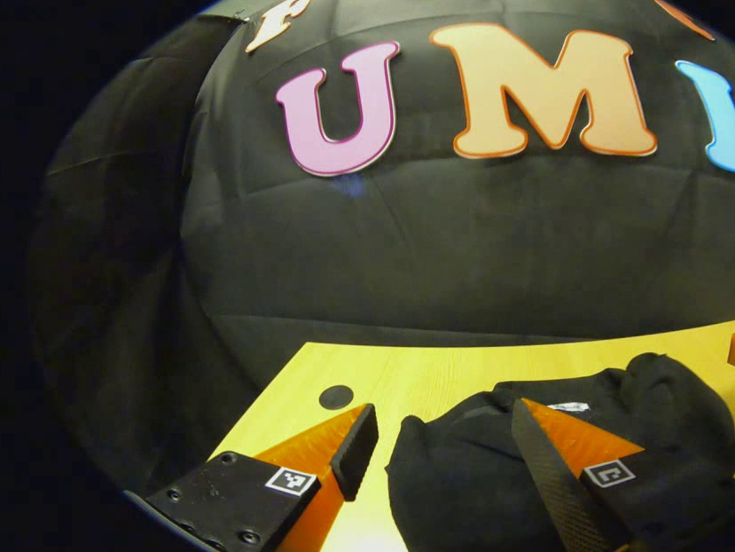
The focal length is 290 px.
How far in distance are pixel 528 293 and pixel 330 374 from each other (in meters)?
0.355

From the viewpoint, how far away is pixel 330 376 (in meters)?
0.398

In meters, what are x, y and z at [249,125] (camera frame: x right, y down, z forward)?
(-0.308, -0.394, 0.536)

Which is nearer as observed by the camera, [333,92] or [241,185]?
[333,92]

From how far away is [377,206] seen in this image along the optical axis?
1.520 ft

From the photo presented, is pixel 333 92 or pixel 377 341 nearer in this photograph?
pixel 333 92

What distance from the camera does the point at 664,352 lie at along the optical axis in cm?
22.6

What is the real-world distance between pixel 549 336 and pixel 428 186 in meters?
0.368

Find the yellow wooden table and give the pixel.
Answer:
(449, 377)

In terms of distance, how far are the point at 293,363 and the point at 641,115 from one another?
74.8 cm

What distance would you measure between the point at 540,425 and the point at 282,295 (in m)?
0.595

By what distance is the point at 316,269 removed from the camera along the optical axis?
559 mm

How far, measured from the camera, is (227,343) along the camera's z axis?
0.763 metres

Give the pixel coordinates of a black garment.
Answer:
(495, 489)

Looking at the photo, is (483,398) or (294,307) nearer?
(483,398)

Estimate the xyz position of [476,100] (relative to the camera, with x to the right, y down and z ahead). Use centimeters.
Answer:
(14.0, -30.3, 32.2)

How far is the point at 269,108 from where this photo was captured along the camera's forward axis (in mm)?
499

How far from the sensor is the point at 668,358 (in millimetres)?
165

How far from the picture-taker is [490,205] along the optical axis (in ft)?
1.265
